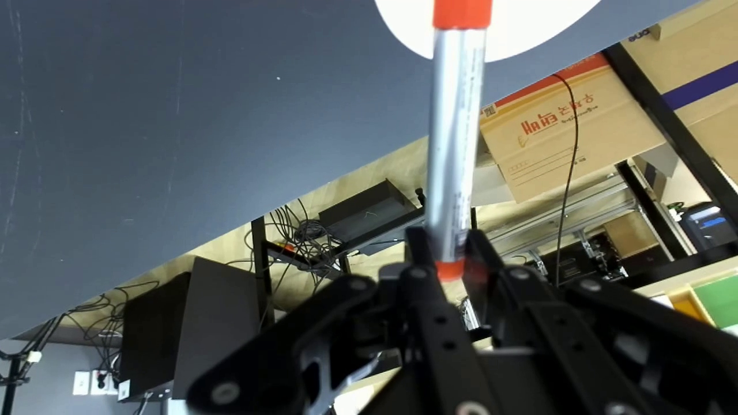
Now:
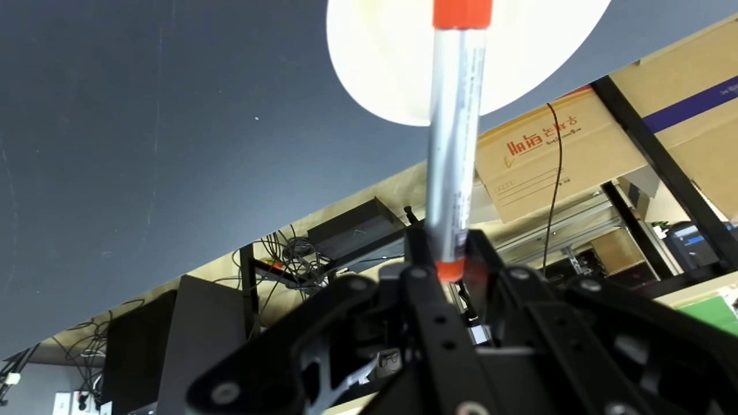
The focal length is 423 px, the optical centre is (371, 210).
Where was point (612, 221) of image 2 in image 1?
[626, 203]
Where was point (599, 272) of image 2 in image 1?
[612, 256]
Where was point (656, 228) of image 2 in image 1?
[671, 211]
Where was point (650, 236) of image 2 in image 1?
[665, 218]
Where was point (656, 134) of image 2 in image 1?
[676, 111]
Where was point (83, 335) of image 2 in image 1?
[101, 316]
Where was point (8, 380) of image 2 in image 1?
[29, 358]
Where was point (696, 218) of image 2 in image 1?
[717, 198]
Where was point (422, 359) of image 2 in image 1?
on the gripper
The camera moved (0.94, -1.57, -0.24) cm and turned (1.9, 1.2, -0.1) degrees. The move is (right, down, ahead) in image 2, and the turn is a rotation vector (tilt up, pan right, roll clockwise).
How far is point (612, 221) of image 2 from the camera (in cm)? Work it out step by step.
Match in image 1: (626, 203)
Lens distortion: small
Without the rotation = (626, 203) rotated by (-1.9, -1.2, 0.1) degrees = (614, 217)
Parallax in y = 217 - 221 = -4 px, too small to triangulate
Depth by eye ≈ 255.8 cm
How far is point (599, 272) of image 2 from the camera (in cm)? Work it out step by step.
Match in image 1: (612, 256)
Lens distortion: small
Without the rotation = (612, 256) rotated by (-1.9, -1.2, 0.1) degrees = (601, 270)
Parallax in x = 601 - 599 = 2 px, too small to triangulate
Depth by eye ≈ 273.1 cm
